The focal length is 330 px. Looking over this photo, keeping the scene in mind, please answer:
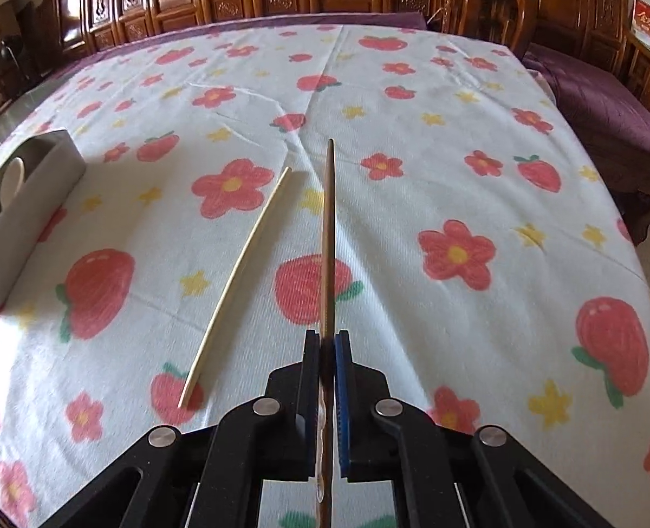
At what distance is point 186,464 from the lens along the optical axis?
6.5 cm

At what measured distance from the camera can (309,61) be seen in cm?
40.6

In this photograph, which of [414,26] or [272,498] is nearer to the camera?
[272,498]

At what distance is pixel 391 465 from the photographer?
6.7cm

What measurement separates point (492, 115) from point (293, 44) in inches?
13.24

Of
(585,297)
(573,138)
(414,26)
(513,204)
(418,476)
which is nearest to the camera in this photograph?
(418,476)

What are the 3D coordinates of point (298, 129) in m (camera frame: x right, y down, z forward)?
(-0.025, -0.129, 0.302)

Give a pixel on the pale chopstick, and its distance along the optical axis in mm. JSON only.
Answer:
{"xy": [235, 269], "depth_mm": 209}

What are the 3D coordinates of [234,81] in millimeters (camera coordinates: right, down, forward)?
(-120, -241, 384)

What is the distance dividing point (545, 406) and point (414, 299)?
106mm

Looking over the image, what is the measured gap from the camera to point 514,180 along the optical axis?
253mm

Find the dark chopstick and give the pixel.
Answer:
(327,241)

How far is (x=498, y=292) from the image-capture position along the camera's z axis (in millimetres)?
194

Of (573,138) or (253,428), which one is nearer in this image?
(253,428)

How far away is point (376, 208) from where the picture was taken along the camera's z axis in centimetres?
23.8

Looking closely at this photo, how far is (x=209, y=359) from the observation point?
0.178 m

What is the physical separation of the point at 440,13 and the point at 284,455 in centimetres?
116.1

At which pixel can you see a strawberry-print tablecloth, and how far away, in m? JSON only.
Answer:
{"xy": [491, 155], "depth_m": 0.273}

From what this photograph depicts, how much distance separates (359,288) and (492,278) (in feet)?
0.293

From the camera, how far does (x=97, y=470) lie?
0.136m
